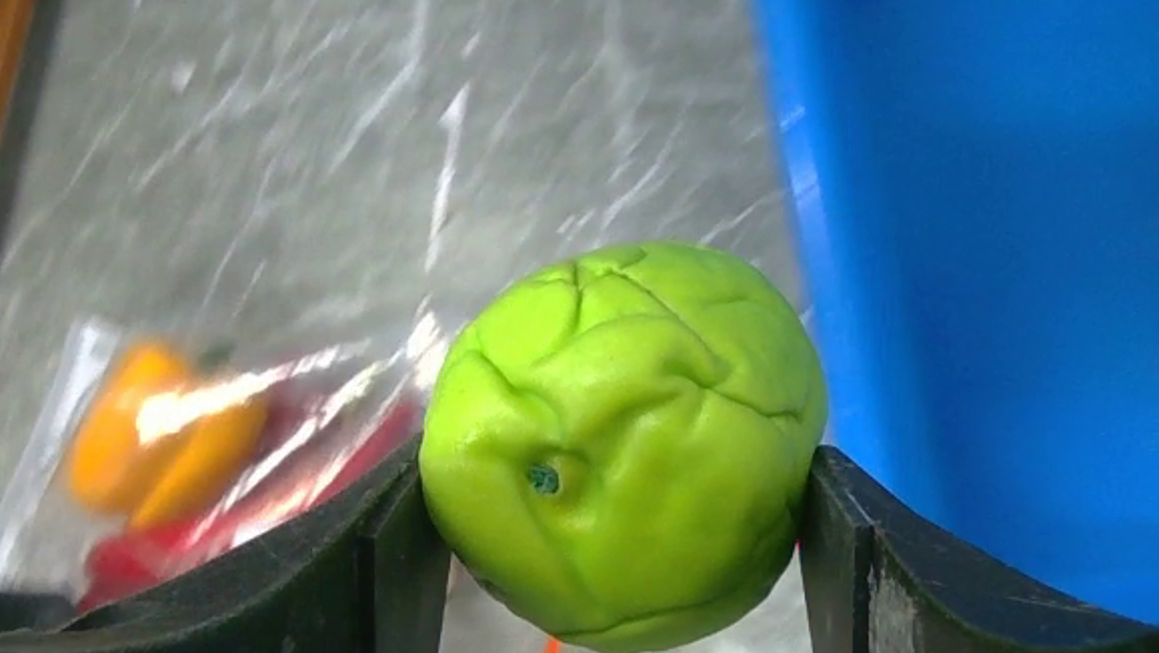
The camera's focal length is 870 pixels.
The breadth of the yellow bell pepper is about 69 millimeters.
The yellow bell pepper has a depth from the camera of 379 millimeters.
